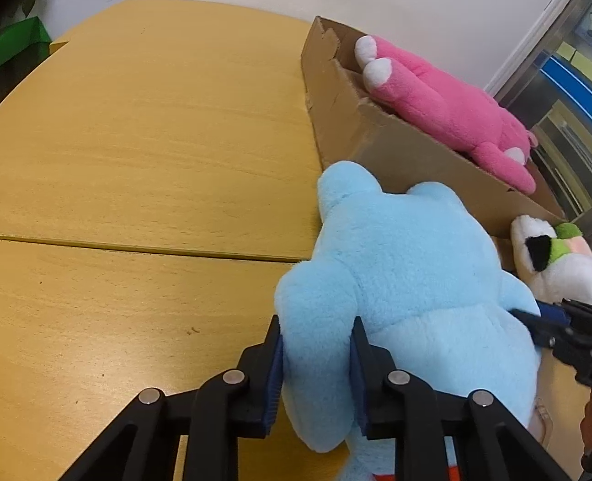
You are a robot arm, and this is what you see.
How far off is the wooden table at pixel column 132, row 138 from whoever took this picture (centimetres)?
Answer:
19.6 centimetres.
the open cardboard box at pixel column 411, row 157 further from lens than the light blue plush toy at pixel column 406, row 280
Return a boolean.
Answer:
true
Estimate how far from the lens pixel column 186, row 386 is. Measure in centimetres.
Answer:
Depth: 12.4 centimetres.
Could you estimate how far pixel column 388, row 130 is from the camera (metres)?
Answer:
Somewhere near 0.173 metres.
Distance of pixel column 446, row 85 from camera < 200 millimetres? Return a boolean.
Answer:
false
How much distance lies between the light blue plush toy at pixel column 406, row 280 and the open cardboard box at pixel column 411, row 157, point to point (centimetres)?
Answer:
approx 11.9 centimetres
